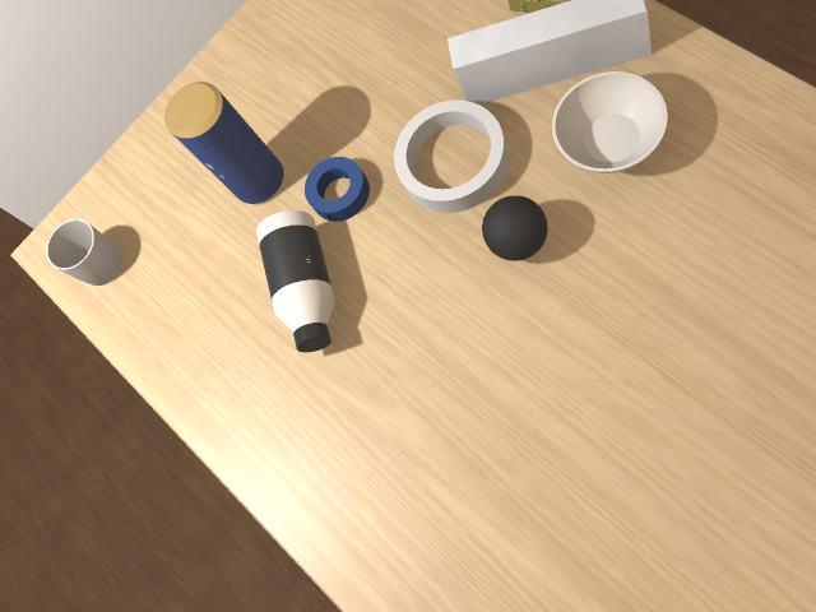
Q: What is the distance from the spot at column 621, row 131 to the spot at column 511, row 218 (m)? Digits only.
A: 0.135
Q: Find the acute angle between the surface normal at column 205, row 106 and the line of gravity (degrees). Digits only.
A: 0
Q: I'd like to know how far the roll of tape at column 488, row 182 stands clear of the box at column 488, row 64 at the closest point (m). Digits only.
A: 0.007
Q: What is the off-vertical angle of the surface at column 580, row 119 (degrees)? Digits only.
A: 44
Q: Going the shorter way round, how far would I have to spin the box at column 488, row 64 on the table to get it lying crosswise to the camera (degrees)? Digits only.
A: 8
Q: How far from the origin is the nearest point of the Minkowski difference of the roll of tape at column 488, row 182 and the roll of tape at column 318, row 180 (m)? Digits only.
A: 0.032
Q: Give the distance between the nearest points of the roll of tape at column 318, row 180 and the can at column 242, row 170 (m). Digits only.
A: 0.032
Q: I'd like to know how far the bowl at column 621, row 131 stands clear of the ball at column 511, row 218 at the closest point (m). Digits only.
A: 0.043
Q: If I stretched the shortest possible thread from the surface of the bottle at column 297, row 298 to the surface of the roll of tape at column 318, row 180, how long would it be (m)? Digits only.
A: 0.009
